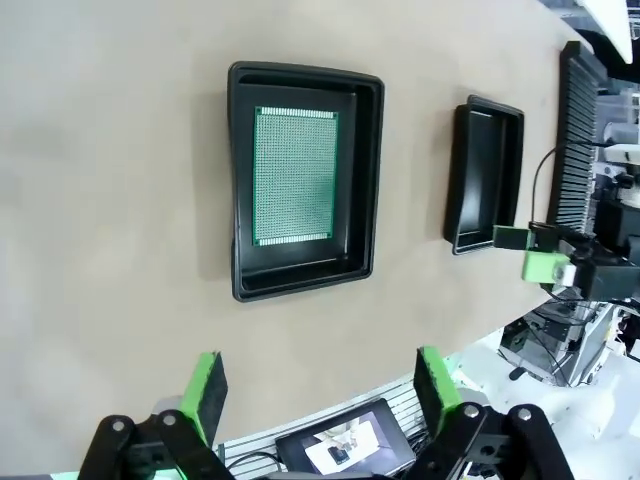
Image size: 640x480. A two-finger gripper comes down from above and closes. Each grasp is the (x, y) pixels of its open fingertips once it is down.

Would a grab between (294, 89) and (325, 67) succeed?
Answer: No

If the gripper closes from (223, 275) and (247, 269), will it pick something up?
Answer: No

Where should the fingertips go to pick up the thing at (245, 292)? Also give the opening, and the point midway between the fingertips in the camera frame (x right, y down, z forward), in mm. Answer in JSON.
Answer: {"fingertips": [[215, 180], [241, 177]], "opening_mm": 22, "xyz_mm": [-72, -52, 277]}

